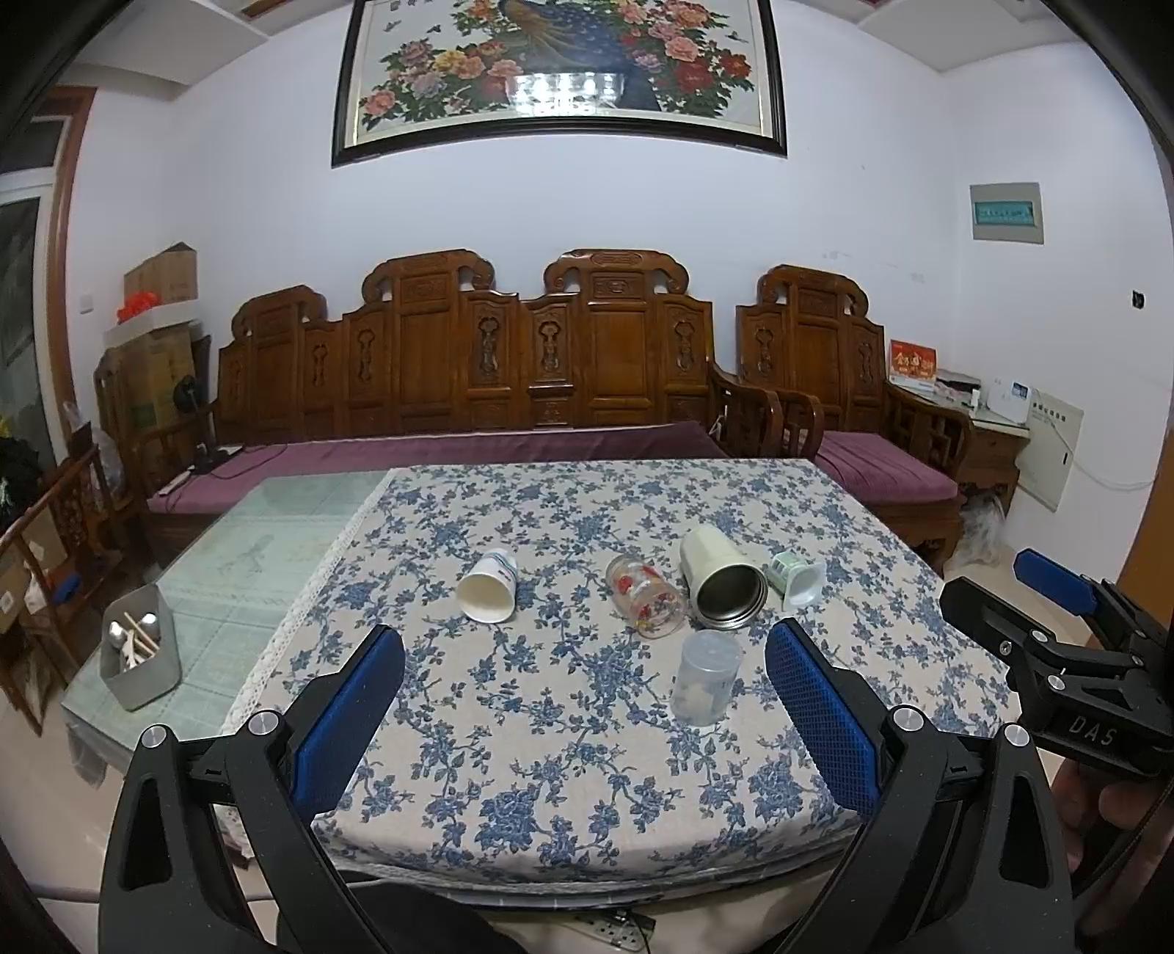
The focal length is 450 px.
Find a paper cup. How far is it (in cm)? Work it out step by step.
Location: (489, 585)
Endpoints: (471, 569), (515, 611)
Span in the image = sqrt((515 - 471)^2 + (611 - 569)^2) = 61 px
Physical span ≈ 7.2 cm
Depth = focal length * physical span / span in the image = 450 * 7.2 / 61 = 53.1 cm
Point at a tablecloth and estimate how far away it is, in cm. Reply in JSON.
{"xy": [588, 771], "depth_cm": 34.5}
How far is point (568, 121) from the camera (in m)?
1.248
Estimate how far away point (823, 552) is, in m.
0.653
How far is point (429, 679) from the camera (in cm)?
44.0
